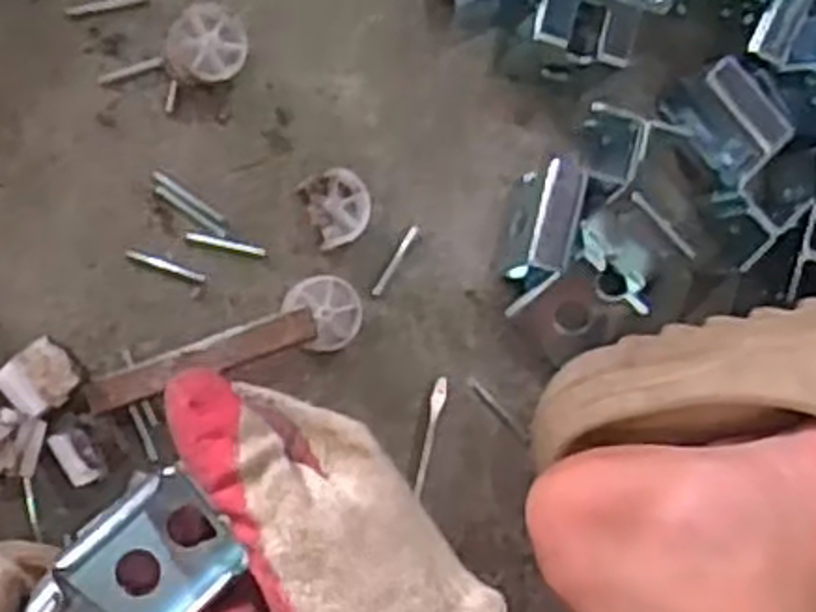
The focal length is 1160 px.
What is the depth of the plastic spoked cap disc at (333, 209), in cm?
54.0
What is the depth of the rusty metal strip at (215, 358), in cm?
51.4
